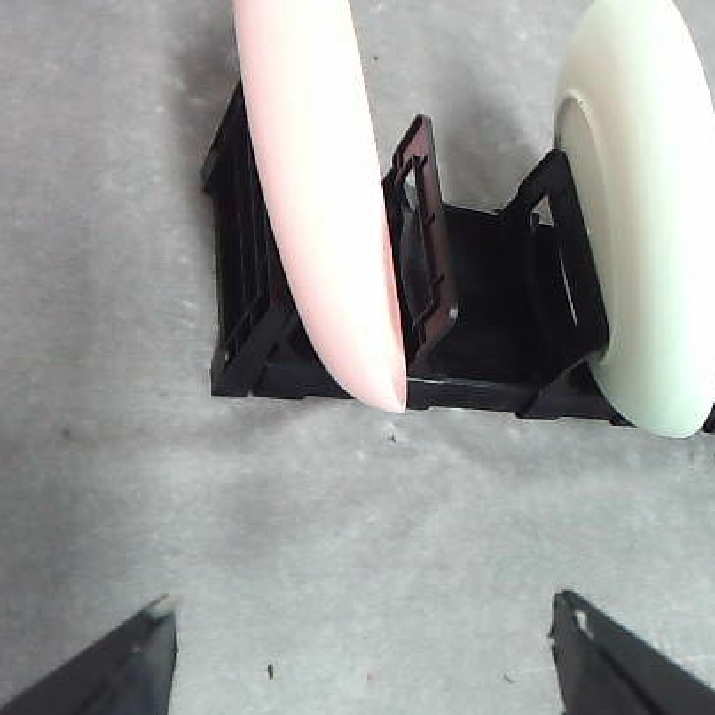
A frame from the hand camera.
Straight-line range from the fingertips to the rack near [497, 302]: 32.5 centimetres.
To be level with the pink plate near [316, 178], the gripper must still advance 15.0 centimetres.
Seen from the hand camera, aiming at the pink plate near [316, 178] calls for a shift up.
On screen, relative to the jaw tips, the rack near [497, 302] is higher.
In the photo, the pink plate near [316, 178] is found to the left of the gripper.
